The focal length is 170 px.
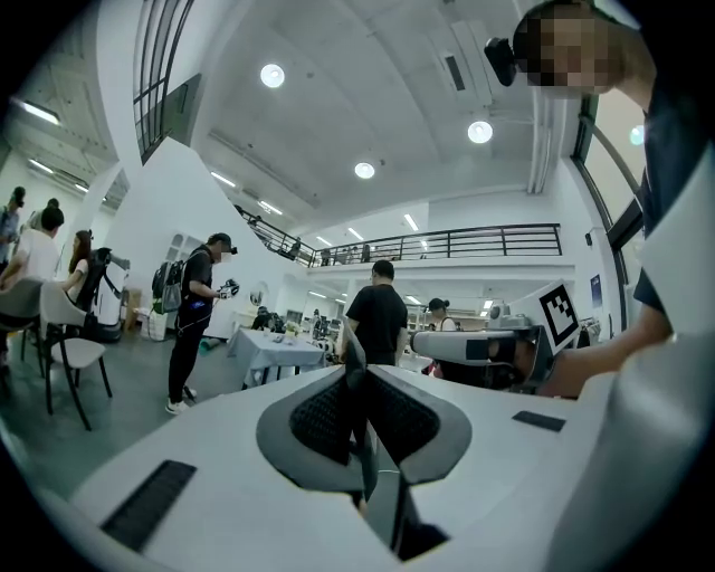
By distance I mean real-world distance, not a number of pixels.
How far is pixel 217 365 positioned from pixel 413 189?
6.681 metres

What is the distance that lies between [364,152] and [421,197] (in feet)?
7.560

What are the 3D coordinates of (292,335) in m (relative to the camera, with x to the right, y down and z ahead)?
(-0.825, 0.660, 2.009)

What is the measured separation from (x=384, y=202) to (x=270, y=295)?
4803 millimetres

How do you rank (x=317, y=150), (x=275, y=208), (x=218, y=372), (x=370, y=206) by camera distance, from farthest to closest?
(x=275, y=208)
(x=370, y=206)
(x=317, y=150)
(x=218, y=372)

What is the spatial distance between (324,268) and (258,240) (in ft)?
9.546

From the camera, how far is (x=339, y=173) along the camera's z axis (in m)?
5.502

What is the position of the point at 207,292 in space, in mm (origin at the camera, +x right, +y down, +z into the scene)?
(-1238, 70, 1124)

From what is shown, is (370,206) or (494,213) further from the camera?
(370,206)

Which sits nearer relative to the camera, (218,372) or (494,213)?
(218,372)

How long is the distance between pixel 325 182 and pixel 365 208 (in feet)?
6.304

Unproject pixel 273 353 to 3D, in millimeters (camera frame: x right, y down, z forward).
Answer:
(-735, 611, 1324)

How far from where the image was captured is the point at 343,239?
9057 millimetres

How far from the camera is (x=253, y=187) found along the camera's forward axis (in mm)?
6347

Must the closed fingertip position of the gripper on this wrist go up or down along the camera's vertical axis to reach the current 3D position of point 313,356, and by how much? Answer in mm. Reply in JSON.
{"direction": "down", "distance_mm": 730}

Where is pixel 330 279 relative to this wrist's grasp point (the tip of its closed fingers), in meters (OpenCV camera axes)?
(-1.048, -0.201, 6.262)

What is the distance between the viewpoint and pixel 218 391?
146.7cm

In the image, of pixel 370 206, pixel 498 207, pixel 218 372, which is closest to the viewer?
pixel 218 372

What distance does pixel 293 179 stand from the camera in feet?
19.585

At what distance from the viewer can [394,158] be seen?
14.955 feet

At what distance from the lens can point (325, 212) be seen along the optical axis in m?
7.240

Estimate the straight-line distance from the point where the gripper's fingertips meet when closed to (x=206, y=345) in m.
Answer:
3.960

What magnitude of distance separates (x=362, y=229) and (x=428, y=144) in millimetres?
4659

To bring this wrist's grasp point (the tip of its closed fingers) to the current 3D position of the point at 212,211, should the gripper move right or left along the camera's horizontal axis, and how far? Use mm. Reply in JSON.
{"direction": "left", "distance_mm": 3110}

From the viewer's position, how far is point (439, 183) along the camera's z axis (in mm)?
4483

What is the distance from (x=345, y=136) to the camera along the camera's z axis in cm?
409.0
